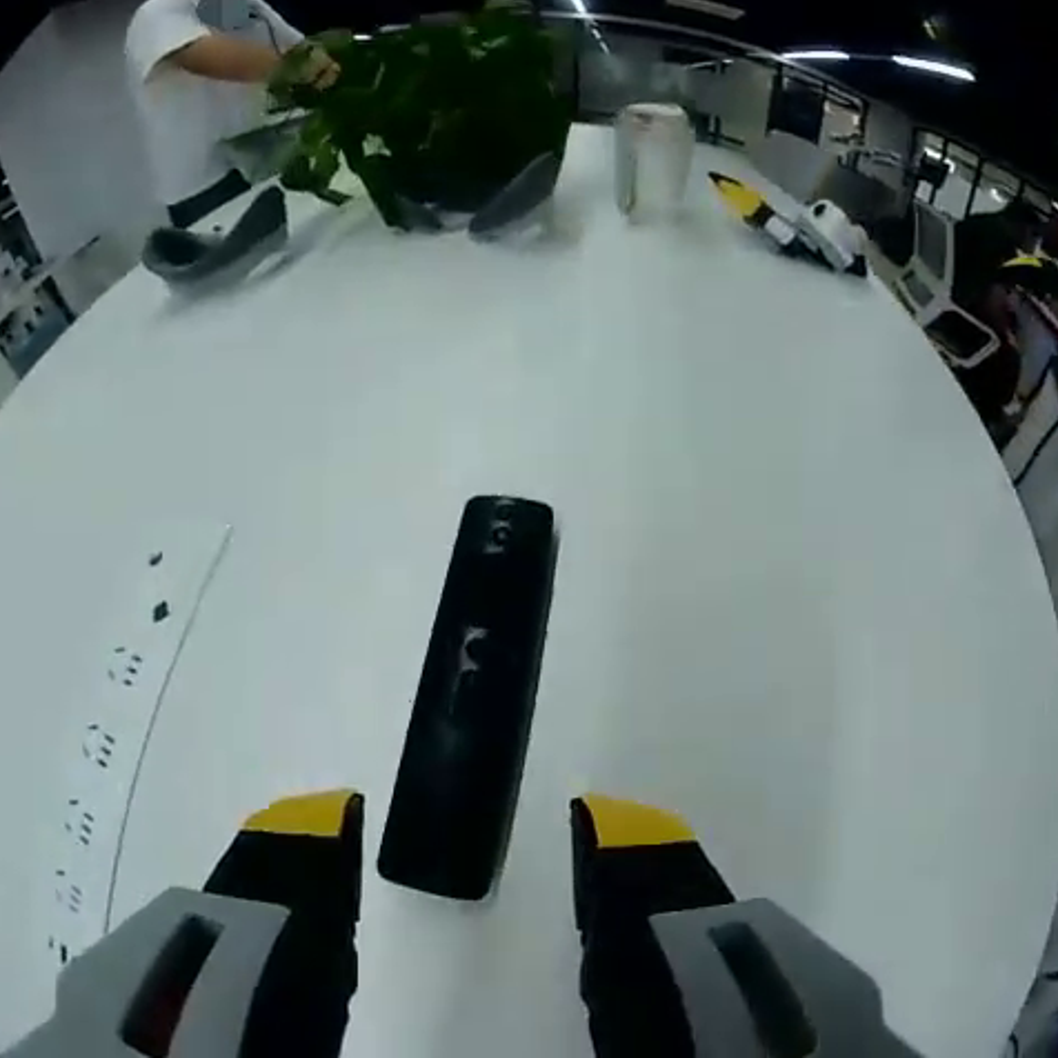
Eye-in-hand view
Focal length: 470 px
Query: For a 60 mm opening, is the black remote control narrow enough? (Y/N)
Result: Y
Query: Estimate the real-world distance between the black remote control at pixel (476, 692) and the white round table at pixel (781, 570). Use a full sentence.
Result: The straight-line distance between the black remote control and the white round table is 144 mm.
